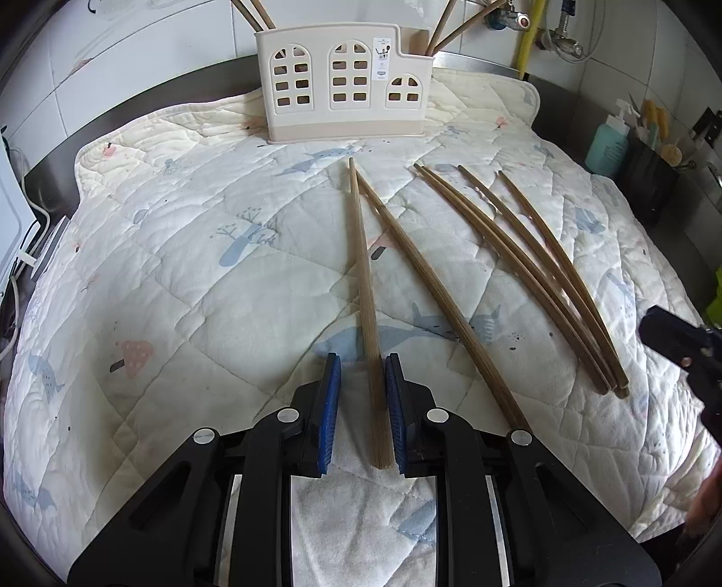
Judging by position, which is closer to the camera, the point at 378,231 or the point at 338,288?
the point at 338,288

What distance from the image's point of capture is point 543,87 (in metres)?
0.323

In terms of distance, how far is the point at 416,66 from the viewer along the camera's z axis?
0.742 feet

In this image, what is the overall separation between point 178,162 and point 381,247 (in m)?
0.297

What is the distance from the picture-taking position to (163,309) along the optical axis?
14.0 cm

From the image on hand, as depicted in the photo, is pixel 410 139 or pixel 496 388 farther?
pixel 410 139

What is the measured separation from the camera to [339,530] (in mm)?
80

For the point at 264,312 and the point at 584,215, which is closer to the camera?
the point at 264,312

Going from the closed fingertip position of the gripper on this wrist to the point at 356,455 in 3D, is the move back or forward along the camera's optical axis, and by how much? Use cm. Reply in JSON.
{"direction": "back", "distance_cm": 2.9}

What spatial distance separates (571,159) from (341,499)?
0.506m

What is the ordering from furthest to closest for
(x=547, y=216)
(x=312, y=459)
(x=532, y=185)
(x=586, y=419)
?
(x=532, y=185) → (x=547, y=216) → (x=586, y=419) → (x=312, y=459)

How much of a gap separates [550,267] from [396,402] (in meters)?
0.155

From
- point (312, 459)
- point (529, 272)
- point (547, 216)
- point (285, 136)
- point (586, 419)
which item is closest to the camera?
point (312, 459)

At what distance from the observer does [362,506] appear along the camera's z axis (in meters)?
0.088

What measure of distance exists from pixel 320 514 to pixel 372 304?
0.347ft

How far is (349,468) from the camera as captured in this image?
0.098 m

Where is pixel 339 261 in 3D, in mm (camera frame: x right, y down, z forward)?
(-15, -18, 166)

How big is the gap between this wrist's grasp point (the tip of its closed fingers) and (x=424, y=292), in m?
0.053

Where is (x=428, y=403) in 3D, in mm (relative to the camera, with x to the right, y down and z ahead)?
(21, 37, 86)

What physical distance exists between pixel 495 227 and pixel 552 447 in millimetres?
150

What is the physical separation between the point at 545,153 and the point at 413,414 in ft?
1.404

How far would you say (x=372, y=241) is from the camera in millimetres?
177

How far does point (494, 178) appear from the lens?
0.792ft

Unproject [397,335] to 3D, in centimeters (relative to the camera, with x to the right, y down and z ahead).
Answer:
(1.7, 2.2, 13.6)

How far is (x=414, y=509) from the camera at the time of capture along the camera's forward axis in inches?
3.41

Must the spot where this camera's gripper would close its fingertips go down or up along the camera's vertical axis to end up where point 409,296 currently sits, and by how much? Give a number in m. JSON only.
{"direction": "up", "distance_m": 0.032}

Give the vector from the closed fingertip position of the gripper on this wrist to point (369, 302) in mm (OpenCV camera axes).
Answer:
(3, -29, 15)
